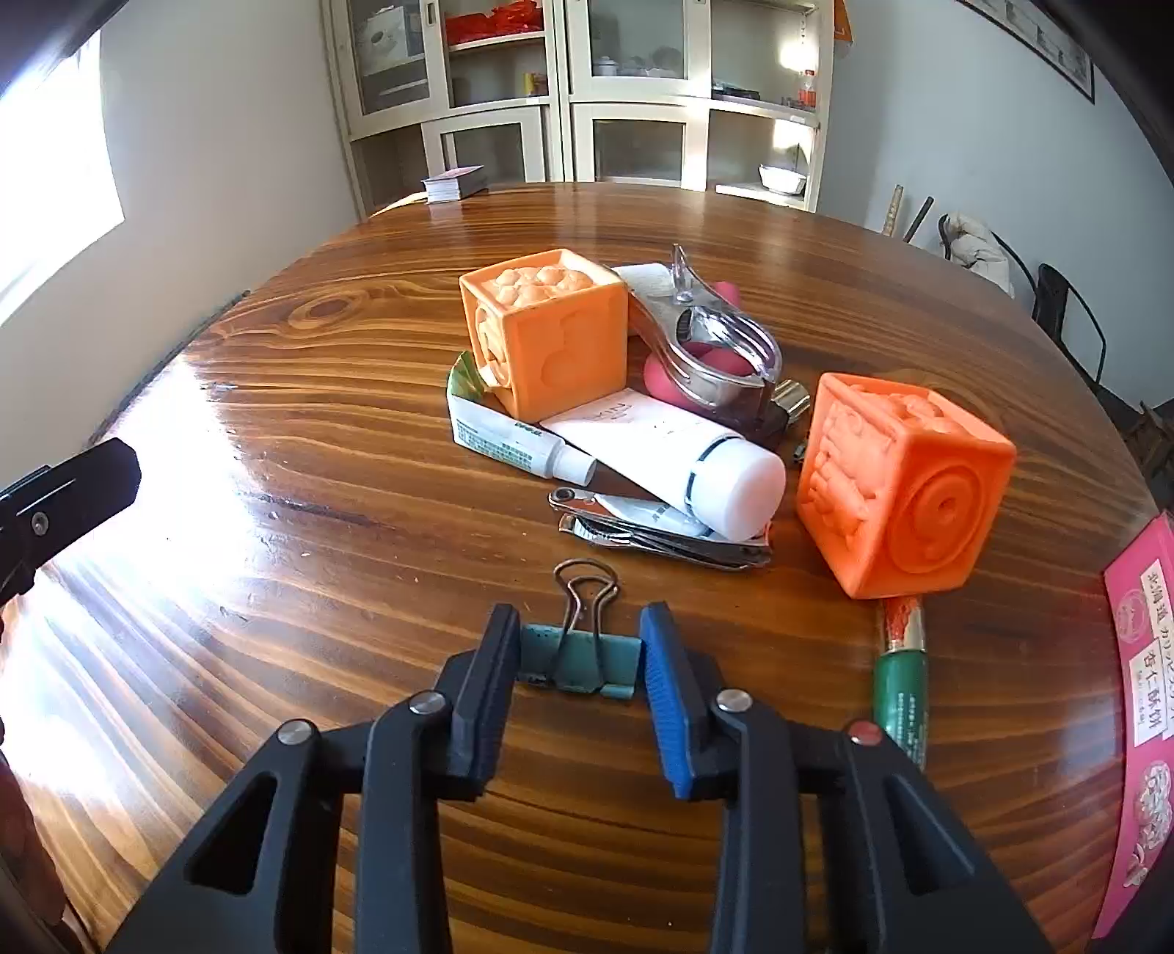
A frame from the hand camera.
> If they were matching objects, which would take up more pixels in this wrist-camera shot, the metal clamp at (x=704, y=346) or the green tube at (x=900, y=679)?
the green tube
> Which of the white tube at (x=682, y=459) or the green tube at (x=900, y=679) would a right-to-left scan of the image pass over second?
the white tube
> Which direction should a lid resting on the metal clamp at (x=704, y=346) be shifted in the image to cover the small green-white tube at (x=506, y=434) instead, left or right?
left
> If the arm must grab whichever item is horizontally nearer the left edge of the image, which does it take, the small green-white tube at (x=506, y=434) or the metal clamp at (x=704, y=346)?
the small green-white tube
> Seen from the camera, does reaching the green tube at (x=900, y=679) from its left put the hand between the teal binder clip at (x=580, y=657) and the green tube at (x=900, y=679)?
yes
> If you read the image row by row starting at the bottom edge, which of the metal clamp at (x=704, y=346) or the green tube at (x=900, y=679) comes up first?
the green tube
